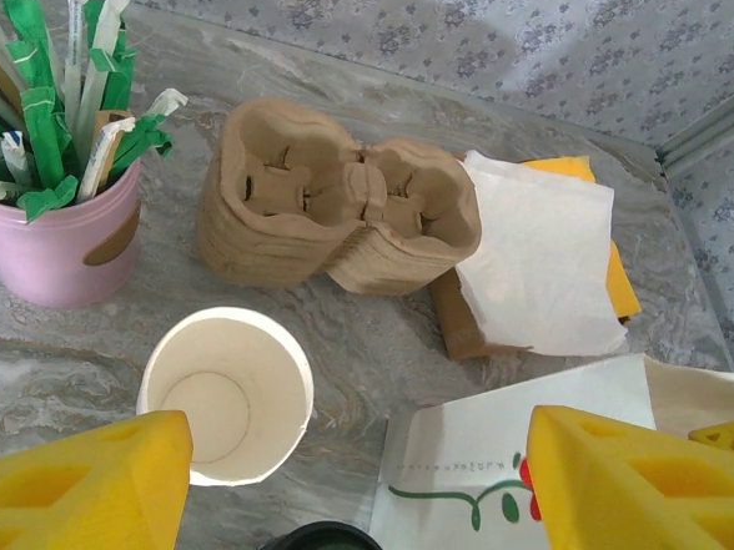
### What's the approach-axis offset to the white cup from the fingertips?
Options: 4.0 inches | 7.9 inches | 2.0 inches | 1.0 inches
7.9 inches

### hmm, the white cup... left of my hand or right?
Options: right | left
left

